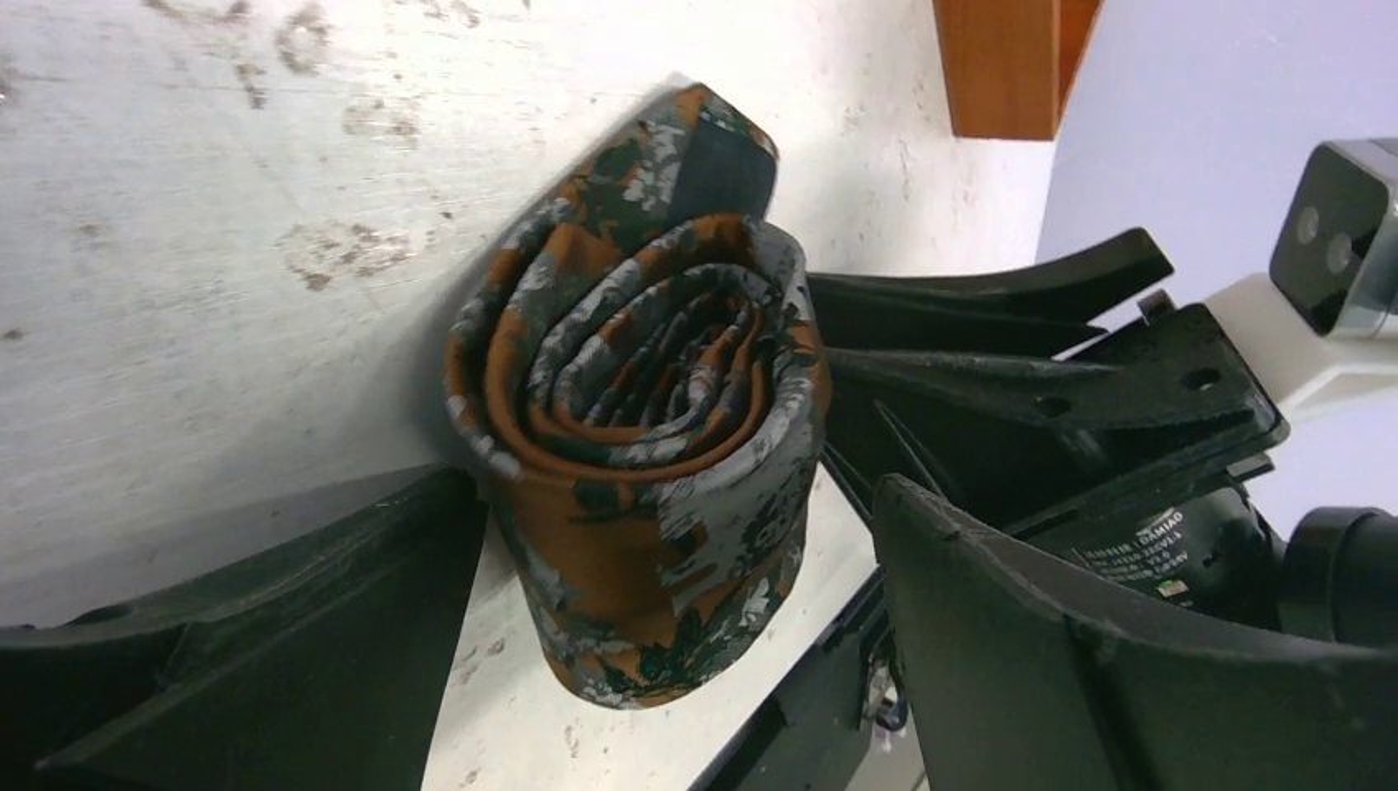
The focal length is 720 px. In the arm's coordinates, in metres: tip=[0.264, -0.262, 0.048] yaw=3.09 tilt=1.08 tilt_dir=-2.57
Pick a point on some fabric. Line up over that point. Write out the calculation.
Fabric: pixel (638, 378)
Spot straight below the gripper: (670, 485)
Error right in the image: about 0.004 m
Error up in the image: about 0.020 m
Image right, in the arm's axes = (cos(yaw), sin(yaw)) = (cos(3.09), sin(3.09)) = (-0.999, 0.052)
Image up, in the arm's axes = (-sin(yaw), cos(yaw)) = (-0.052, -0.999)
Move = error right * image right + error up * image up = 0.004 * (-0.999, 0.052) + 0.020 * (-0.052, -0.999) = (-0.005, -0.020) m
New position = tip + move = (0.264, -0.262) + (-0.005, -0.020) = (0.259, -0.282) m
Length of the move = sqrt((-0.005)^2 + (-0.020)^2) = 0.021 m
Lined up to begin with (within 0.02 m)? 0.021 >= 0.02, so no
